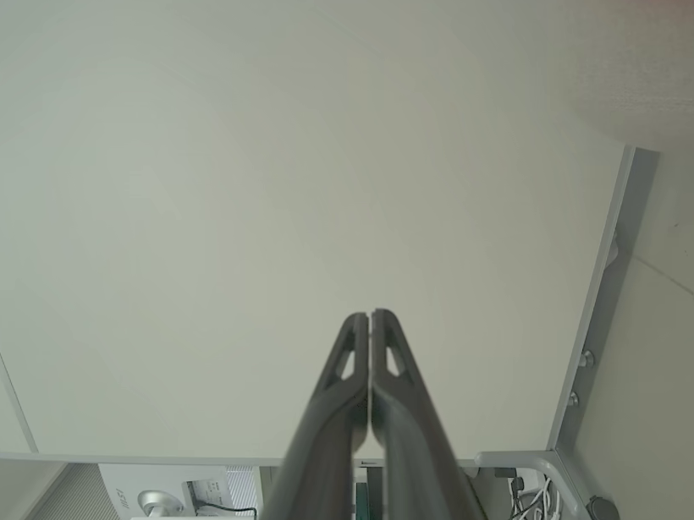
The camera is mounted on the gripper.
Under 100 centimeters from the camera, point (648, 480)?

yes

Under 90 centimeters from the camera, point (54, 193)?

yes

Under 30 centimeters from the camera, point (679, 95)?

yes

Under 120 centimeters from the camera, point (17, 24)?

yes

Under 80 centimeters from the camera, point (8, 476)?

no

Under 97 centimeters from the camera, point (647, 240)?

yes

